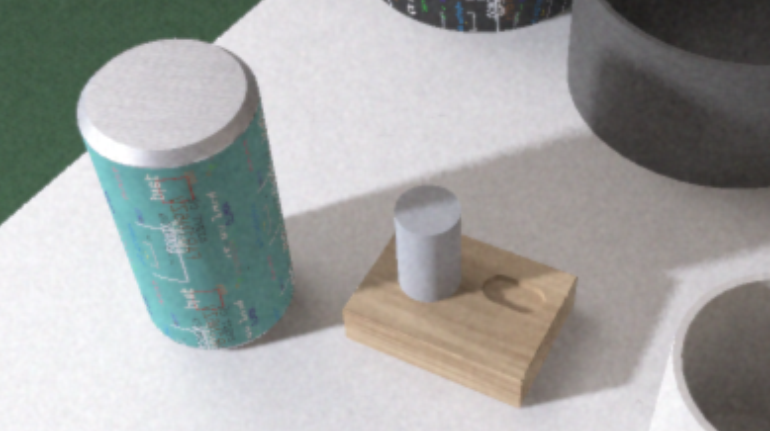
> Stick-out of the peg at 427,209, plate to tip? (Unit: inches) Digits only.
1.7
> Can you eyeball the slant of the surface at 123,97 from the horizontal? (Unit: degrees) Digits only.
0
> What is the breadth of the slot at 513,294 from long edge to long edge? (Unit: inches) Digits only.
0.6
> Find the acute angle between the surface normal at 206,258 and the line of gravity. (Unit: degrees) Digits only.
90
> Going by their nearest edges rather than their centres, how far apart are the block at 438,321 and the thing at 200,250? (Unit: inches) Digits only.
1.1
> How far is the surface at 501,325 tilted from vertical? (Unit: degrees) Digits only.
90
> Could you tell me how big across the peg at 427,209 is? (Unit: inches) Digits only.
1.0
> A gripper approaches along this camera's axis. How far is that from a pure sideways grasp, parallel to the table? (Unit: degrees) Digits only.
49
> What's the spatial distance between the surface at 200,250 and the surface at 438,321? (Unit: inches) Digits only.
4.0
